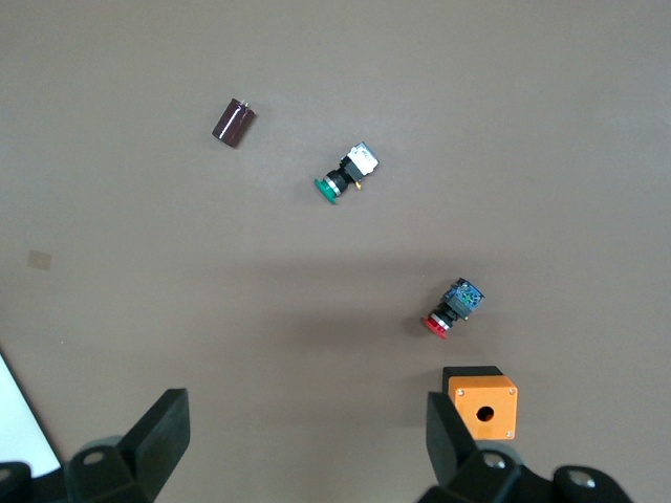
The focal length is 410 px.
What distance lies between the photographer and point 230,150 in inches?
20.24

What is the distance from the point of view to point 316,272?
0.538 m

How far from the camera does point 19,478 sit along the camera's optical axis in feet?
0.348

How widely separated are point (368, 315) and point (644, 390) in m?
0.403

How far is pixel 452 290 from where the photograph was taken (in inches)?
20.80

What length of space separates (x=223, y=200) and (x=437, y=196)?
276 millimetres

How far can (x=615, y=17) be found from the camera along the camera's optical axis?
49.1 cm

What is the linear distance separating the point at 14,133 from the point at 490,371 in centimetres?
69.3

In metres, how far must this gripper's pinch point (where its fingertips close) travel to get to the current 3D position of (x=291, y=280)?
0.380

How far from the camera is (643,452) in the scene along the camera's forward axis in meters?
0.578

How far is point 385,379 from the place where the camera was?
1.842ft

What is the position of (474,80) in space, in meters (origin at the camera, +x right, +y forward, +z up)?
(0.169, 0.501, 0.215)

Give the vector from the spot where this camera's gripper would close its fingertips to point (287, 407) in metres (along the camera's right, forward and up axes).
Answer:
(-0.060, 0.404, -0.156)

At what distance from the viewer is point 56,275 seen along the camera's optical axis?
1.767 ft

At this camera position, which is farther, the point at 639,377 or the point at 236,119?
the point at 639,377

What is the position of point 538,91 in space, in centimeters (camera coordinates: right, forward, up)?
(25.0, 50.3, 20.2)

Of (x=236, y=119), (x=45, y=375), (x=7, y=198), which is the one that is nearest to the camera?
(x=236, y=119)

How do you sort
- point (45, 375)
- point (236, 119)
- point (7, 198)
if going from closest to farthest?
point (236, 119) → point (7, 198) → point (45, 375)

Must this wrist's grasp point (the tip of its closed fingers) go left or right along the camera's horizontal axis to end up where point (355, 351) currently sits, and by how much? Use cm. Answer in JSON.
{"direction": "right", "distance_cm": 3.5}

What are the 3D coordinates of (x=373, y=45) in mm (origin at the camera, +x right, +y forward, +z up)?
(44, 495, 255)

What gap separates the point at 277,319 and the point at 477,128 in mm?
359

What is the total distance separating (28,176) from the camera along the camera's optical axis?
0.519 m

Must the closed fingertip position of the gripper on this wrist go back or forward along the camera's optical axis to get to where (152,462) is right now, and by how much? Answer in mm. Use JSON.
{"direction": "back", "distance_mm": 42}

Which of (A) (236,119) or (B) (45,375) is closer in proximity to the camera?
(A) (236,119)

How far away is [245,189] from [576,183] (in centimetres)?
42.6

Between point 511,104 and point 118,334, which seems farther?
point 118,334

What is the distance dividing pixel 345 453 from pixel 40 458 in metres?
0.418
